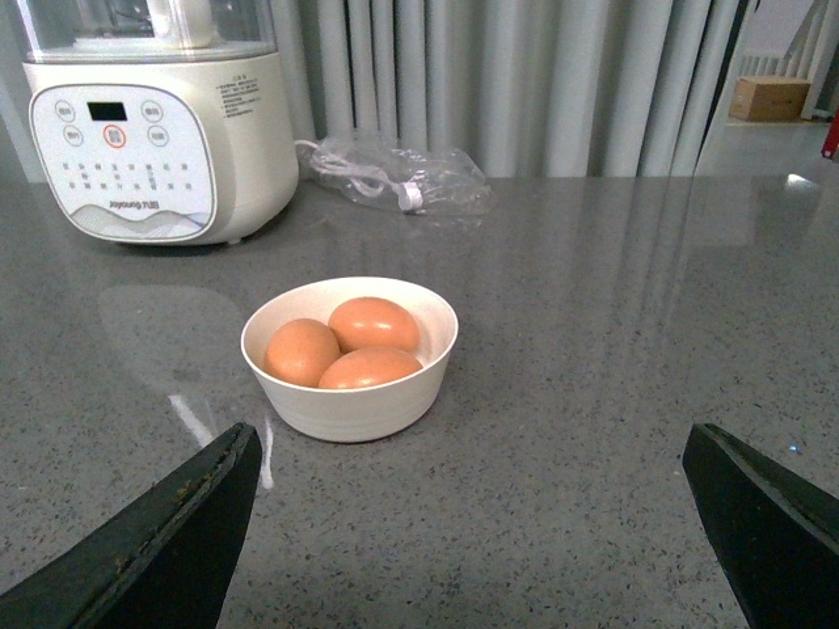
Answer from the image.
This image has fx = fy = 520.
In which direction and by how much should the end effector translate sideways to align with the round white bowl seen at column 351, row 400? (in m) Just the number. Positive means left.
=> 0.041
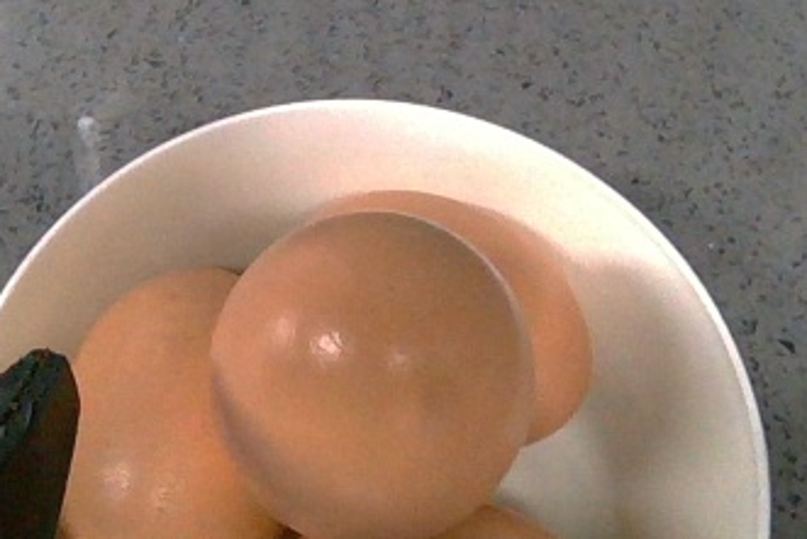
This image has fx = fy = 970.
In which direction and by how much should the end effector translate sideways to align with the egg seen at column 371, row 376? (in m) Just the number. Positive means left.
=> 0.008
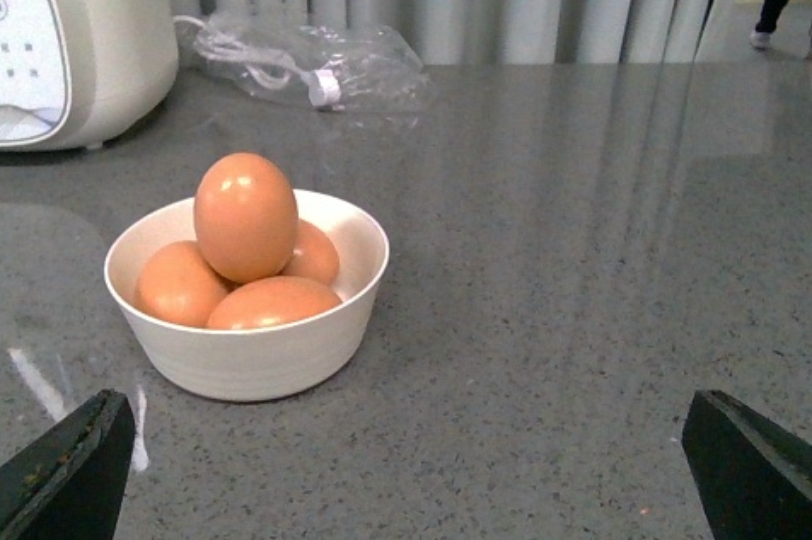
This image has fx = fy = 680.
In which direction and by how much should the end effector translate sideways to align with the round white bowl seen at column 256, row 353? (in m) Just the number. Count left as positive.
=> 0.039
